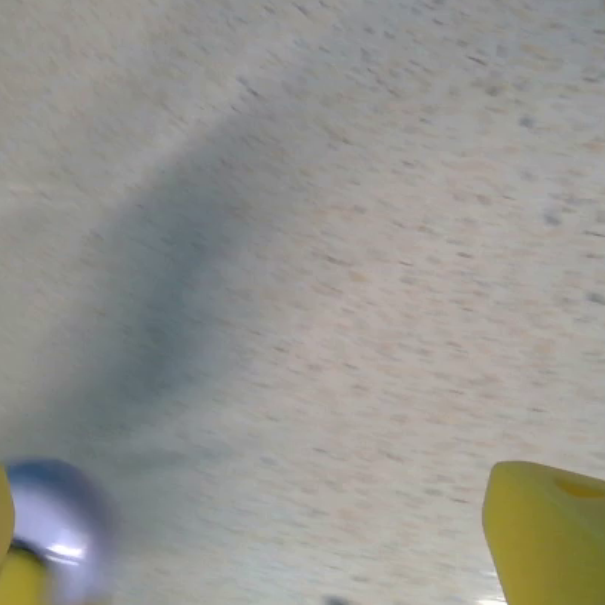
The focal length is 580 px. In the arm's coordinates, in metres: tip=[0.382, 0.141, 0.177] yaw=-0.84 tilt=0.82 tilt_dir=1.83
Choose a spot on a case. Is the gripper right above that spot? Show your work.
Case: at (58, 530)
Spot straight below the gripper: (557, 327)
Error right in the picture ≈ -0.089 m
Error up in the picture ≈ -0.049 m
Picture right, in the arm's axes = (cos(yaw), sin(yaw)) = (cos(-0.84), sin(-0.84)) = (0.667, -0.745)
Picture up, in the arm's axes = (-sin(yaw), cos(yaw)) = (0.745, 0.667)
Move = error right * picture right + error up * picture up = -0.089 * (0.667, -0.745) + (-0.049) * (0.745, 0.667) = (-0.096, 0.034) m
New position = tip + move = (0.382, 0.141) + (-0.096, 0.034) = (0.286, 0.175) m
Length of the move = sqrt((-0.096)^2 + 0.034^2) = 0.102 m
Lined up (within 0.02 m)? 0.102 >= 0.02, so no
